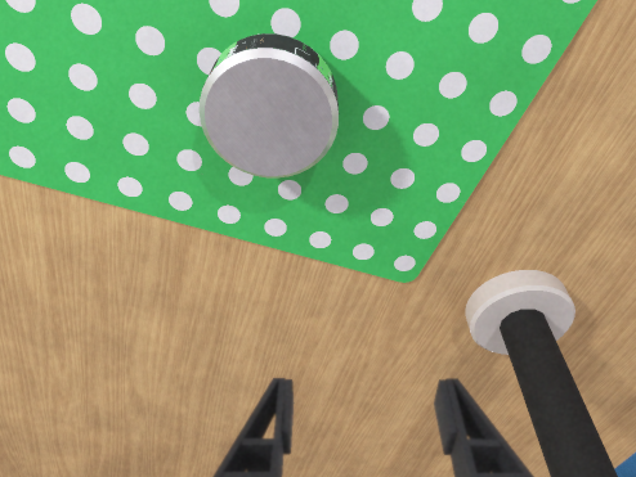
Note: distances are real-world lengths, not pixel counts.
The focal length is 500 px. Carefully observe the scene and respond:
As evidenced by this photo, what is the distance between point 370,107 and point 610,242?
0.772 feet

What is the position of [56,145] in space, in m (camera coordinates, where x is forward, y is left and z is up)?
(0.354, 0.184, 0.065)

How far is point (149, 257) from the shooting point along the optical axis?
42.1cm

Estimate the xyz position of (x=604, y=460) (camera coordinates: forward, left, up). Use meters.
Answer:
(0.318, -0.182, -0.142)

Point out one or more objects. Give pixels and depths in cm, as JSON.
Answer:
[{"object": "can", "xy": [269, 106], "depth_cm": 29.7}]

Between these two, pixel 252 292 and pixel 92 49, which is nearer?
pixel 92 49

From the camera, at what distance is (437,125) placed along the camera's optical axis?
13.44 inches

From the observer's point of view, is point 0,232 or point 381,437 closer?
point 0,232

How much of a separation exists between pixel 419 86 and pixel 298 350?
0.284 metres

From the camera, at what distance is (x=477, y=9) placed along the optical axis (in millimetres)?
295

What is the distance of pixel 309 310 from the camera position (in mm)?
460

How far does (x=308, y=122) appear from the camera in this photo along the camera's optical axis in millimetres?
303

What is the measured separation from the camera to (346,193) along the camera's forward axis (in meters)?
0.377

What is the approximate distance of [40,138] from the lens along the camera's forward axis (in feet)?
1.148

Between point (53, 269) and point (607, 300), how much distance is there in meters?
0.488

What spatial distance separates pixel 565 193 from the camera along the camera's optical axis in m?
0.378

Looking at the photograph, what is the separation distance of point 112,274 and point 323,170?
8.29 inches

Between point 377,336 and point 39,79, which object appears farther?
point 377,336
